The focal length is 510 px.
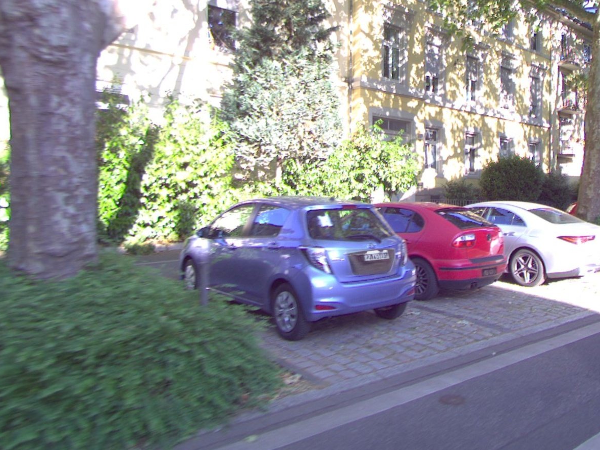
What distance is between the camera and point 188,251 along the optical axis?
7622 mm

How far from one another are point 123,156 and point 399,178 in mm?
8503

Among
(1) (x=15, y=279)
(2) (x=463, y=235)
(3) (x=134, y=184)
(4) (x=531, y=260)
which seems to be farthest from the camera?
(3) (x=134, y=184)

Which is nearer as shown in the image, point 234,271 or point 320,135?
point 234,271

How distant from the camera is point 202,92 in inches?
655

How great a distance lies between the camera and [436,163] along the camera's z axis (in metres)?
23.7

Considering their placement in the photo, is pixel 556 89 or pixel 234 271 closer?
pixel 234 271

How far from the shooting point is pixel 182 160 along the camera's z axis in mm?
12539

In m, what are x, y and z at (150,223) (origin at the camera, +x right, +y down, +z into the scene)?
(-3.39, -0.06, 12.25)

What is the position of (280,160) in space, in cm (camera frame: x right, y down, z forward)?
(-55, -184, 1512)

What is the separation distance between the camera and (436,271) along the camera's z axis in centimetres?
713

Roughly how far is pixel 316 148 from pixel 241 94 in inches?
99.6

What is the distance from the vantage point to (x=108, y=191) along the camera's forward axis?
11.5m

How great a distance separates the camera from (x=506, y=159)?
21952 mm

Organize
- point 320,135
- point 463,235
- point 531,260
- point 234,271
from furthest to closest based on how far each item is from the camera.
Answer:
point 320,135, point 531,260, point 463,235, point 234,271

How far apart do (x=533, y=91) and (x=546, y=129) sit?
2404 mm

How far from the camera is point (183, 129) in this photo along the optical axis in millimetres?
13159

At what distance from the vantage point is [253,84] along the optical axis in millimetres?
13679

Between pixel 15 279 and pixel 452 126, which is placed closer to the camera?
pixel 15 279

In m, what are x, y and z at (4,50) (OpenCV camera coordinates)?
(-2.31, -1.33, 4.27)

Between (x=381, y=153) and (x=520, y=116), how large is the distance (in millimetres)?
14907

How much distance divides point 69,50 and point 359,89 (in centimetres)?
1630

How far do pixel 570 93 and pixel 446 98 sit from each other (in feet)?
38.0
